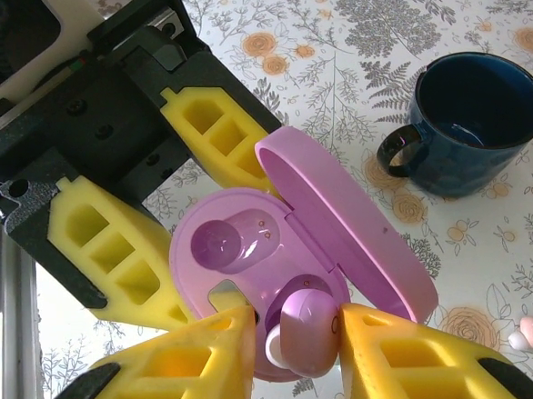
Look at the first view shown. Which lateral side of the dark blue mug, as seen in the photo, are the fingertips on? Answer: left
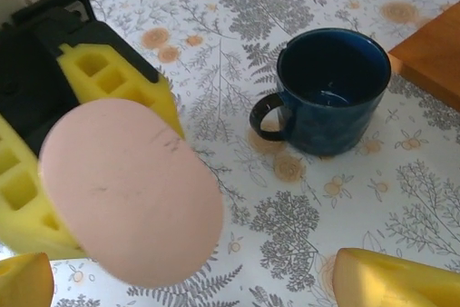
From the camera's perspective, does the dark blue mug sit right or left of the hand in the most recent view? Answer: right
